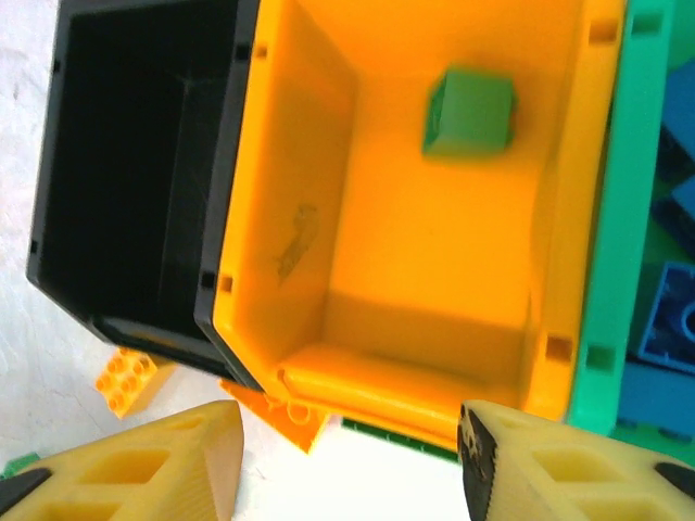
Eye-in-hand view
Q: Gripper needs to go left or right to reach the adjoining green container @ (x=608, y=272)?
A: right
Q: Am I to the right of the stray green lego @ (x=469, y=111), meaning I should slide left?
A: no
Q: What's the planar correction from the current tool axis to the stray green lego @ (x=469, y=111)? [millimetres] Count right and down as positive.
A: [51, -51]
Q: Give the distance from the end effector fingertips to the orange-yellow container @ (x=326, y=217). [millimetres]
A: 134
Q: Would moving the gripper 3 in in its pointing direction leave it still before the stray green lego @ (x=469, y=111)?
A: yes
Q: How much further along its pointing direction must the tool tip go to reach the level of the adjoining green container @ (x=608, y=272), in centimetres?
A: 3.2
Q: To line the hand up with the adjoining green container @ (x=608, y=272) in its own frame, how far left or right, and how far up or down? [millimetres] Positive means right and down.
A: [69, -20]
